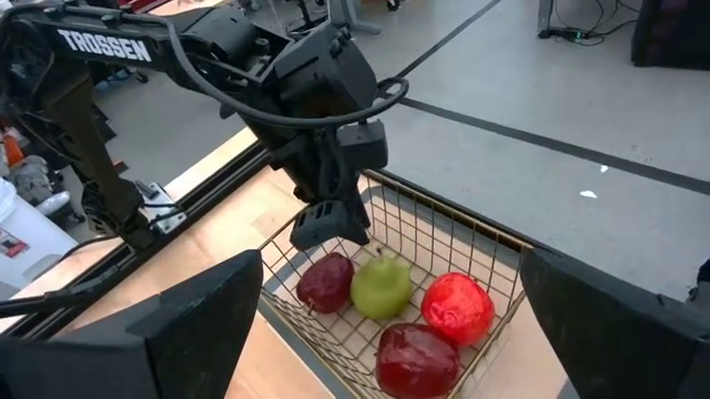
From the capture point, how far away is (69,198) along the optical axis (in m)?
2.449

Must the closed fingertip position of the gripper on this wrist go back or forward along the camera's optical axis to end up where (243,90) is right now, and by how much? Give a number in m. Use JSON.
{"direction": "forward", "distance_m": 0.188}

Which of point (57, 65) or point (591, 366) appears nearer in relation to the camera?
point (591, 366)

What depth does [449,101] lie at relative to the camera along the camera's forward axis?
2.210 metres

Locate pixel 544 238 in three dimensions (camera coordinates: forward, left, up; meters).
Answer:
(1.435, -0.755, -0.149)

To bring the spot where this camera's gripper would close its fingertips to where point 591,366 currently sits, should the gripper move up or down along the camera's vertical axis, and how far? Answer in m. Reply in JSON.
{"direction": "down", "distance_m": 0.018}

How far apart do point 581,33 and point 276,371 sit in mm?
2712

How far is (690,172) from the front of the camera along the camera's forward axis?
1454 mm

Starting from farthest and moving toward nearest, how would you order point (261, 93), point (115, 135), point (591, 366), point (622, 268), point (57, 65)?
1. point (115, 135)
2. point (622, 268)
3. point (57, 65)
4. point (261, 93)
5. point (591, 366)

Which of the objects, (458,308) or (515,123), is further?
(515,123)

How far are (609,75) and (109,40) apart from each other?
2.394 meters

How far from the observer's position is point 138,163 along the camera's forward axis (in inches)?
105.25

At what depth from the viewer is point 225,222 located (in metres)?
0.694

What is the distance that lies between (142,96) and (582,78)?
3748 mm

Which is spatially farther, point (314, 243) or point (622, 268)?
point (622, 268)

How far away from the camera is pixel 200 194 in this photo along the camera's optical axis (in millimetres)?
751

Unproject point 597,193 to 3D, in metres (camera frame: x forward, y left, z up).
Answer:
(1.505, -1.019, 0.035)

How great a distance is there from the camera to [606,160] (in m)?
1.606

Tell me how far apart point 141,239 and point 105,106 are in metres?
3.781

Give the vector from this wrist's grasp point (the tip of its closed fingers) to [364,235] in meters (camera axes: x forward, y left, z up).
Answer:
(0.313, 0.001, -0.021)

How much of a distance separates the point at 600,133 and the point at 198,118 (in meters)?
2.767

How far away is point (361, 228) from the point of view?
0.411 metres

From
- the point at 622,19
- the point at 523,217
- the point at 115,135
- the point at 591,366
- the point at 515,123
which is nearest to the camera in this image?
the point at 591,366

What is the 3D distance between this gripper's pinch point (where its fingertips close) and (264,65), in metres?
0.255

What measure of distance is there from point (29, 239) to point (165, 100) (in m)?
1.846

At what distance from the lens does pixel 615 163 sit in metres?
1.583

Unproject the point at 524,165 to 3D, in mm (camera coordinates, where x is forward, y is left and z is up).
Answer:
(1718, -806, 173)
